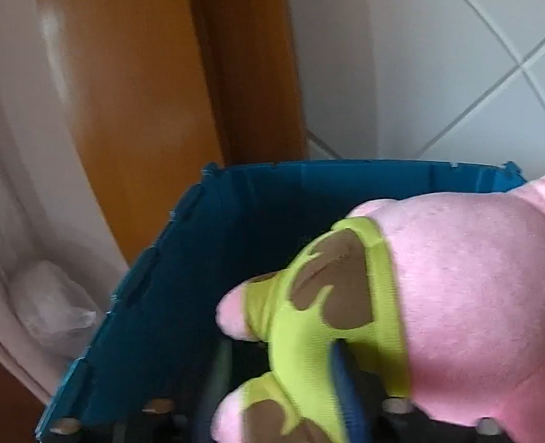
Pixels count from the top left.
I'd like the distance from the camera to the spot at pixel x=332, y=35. ~0.477 m.
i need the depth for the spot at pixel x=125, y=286 ~0.231 m.
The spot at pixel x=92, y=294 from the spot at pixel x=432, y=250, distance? ~1.234 m.
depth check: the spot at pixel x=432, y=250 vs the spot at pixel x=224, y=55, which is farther The spot at pixel x=224, y=55.
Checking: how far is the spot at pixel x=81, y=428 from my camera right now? ~0.060 m.
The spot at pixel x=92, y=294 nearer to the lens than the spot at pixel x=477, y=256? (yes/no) No.
